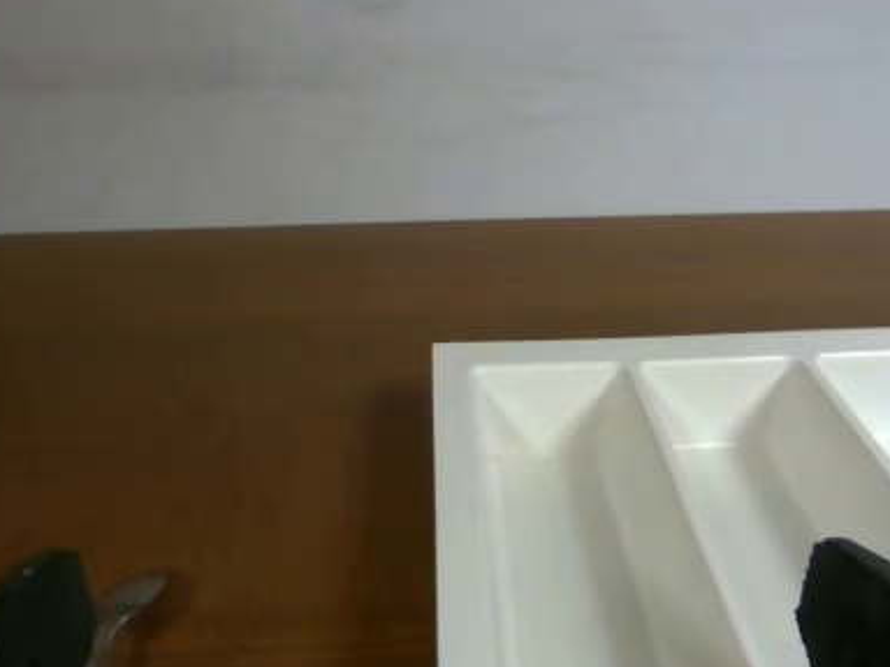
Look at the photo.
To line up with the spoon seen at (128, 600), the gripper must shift left.
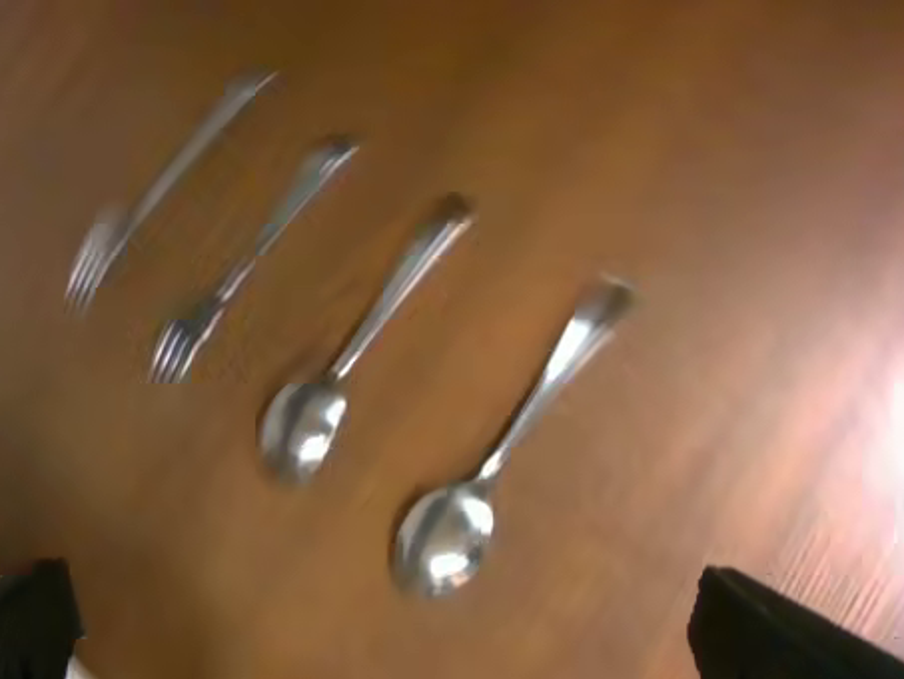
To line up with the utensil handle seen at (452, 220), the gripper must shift right.
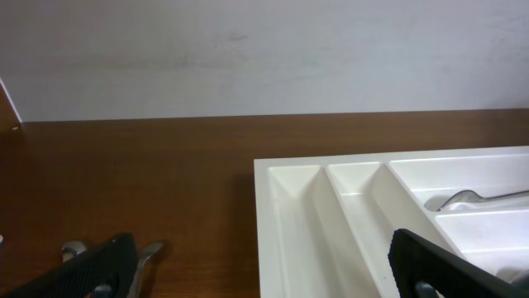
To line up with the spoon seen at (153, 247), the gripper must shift left.
